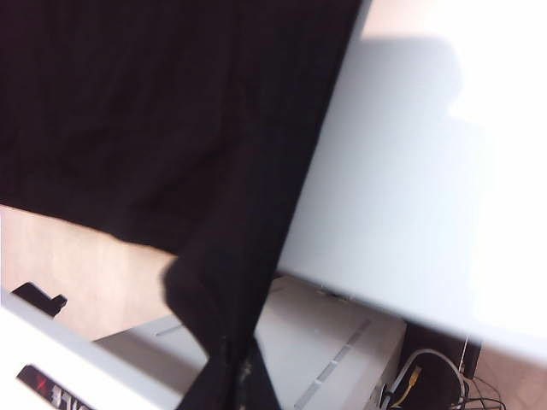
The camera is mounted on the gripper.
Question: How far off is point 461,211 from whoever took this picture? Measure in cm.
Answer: 14.3 cm.

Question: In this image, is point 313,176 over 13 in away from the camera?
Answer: No.

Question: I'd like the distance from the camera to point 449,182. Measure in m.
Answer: 0.144 m.

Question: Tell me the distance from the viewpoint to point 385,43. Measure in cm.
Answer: 14.9 cm.

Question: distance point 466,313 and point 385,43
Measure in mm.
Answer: 107 mm.

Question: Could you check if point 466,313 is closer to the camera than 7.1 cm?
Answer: No.

